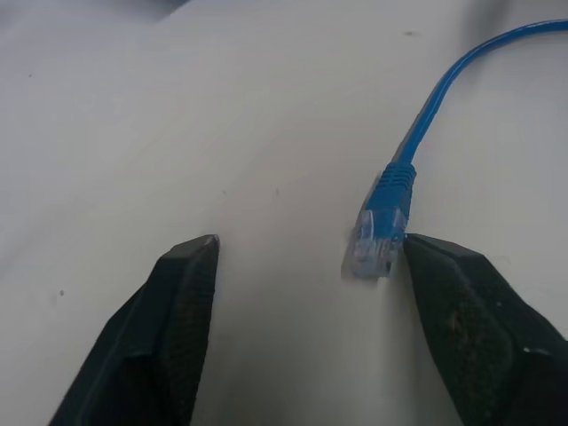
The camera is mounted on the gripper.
please estimate depth for the spot at pixel (335, 379)
(Unit: cm) No need to be exact. around 8 centimetres
Distance of the spot at pixel (180, 327) from the lens, in cm? No need to be exact. around 7 centimetres
Give me the range from the camera to the spot at pixel (173, 323). (Unit: cm) No need to be exact. around 6 centimetres
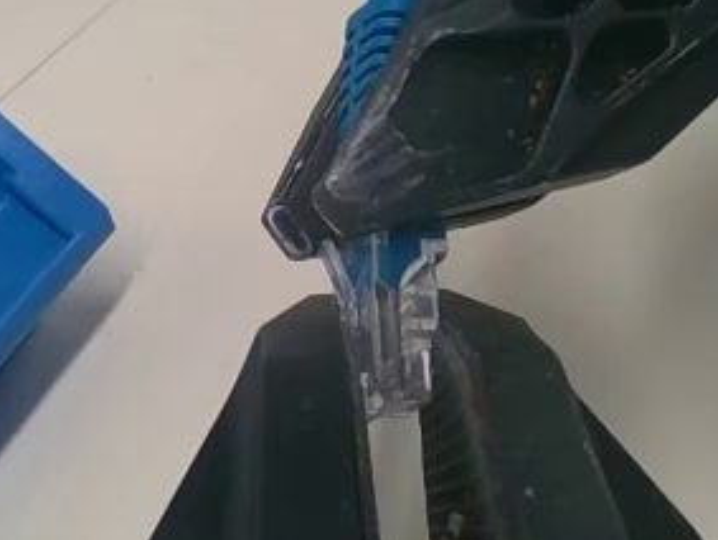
please estimate depth for the spot at pixel (627, 330)
(Unit: cm) No need to be exact. around 23 centimetres
Distance of the spot at pixel (587, 282) from the lens, in cm? No need to be exact. around 24 centimetres
Give me the range from the camera to the spot at pixel (412, 87). (Unit: cm) No need to be exact. around 9 centimetres
